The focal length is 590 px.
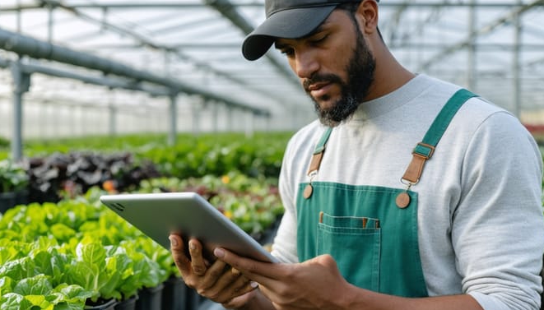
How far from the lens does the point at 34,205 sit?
3.15 m

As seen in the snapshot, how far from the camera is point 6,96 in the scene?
20.4m

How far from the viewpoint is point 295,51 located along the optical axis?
55.4 inches

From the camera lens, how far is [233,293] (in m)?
1.41

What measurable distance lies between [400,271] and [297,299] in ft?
1.02

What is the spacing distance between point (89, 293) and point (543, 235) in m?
1.20

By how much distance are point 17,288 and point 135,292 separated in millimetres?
620

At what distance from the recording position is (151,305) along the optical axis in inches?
95.2

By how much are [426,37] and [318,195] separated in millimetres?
16550

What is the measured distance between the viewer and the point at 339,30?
1353mm

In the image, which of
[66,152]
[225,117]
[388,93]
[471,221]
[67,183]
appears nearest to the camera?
[471,221]

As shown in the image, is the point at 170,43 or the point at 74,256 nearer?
the point at 74,256

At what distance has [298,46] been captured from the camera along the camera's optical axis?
1384 mm

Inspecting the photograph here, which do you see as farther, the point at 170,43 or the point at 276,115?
the point at 276,115

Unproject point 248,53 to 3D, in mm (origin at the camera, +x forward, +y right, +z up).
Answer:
(1531, -59, 263)

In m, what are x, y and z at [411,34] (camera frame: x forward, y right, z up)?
(14.92, 3.50, 3.02)

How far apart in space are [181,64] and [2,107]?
25.8 feet

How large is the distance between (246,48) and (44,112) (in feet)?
83.7

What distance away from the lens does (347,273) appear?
142 centimetres

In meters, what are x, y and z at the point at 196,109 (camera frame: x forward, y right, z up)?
(25.15, -3.21, 1.92)

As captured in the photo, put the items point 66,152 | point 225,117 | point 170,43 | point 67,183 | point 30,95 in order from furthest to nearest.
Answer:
point 225,117 > point 30,95 > point 170,43 > point 66,152 > point 67,183

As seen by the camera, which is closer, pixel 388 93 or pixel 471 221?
pixel 471 221

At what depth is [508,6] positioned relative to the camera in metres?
8.57
